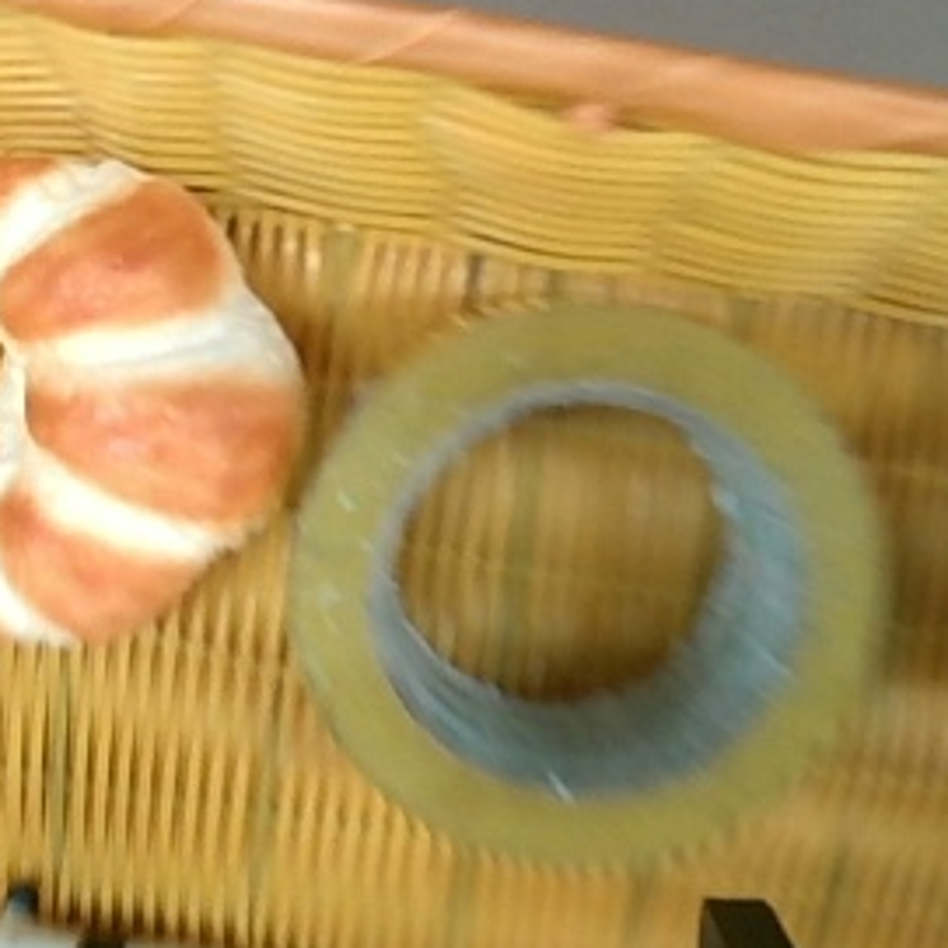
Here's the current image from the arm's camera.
grip width for the tape: 11.1 centimetres
the tape depth (from camera): 27.0 centimetres
